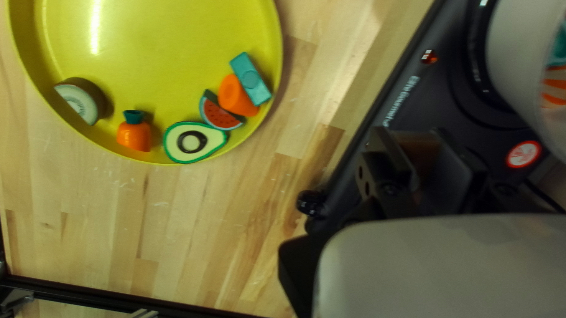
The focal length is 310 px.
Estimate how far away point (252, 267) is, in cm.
49.8
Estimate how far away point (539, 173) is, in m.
0.411
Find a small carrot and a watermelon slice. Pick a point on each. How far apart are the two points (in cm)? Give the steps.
Small carrot: pixel (134, 130), depth ≈ 33.3 cm
Watermelon slice: pixel (219, 118), depth ≈ 33.6 cm
Gap in the image plane ≈ 9.1 cm
Depth gap = 33.6 - 33.3 = 0.3 cm
Distance = √(gap in the image plane² + depth gap²) = √(9.1² + 0.3²) = 9.1 cm
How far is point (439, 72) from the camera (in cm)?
27.8
